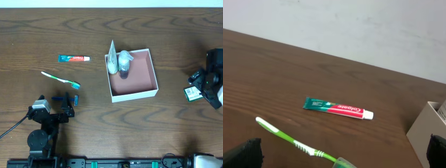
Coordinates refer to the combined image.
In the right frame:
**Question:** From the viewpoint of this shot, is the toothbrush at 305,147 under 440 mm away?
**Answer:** yes

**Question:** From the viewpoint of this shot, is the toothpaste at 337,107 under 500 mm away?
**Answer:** yes

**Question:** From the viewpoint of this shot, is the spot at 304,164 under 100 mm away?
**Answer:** no

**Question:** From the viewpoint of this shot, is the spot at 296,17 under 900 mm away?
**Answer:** yes

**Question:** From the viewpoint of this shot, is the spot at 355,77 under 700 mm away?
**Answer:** yes

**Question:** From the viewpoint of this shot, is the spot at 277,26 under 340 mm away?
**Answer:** no

